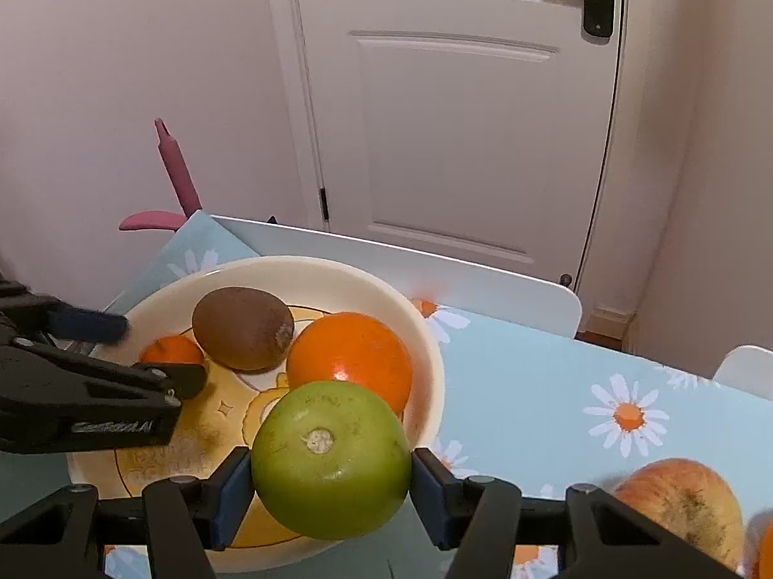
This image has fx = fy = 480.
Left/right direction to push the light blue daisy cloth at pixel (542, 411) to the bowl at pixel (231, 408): left.
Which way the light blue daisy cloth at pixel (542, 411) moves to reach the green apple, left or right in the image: left.
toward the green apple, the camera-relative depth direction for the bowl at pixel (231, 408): closer
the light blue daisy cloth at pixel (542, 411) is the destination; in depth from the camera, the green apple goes farther
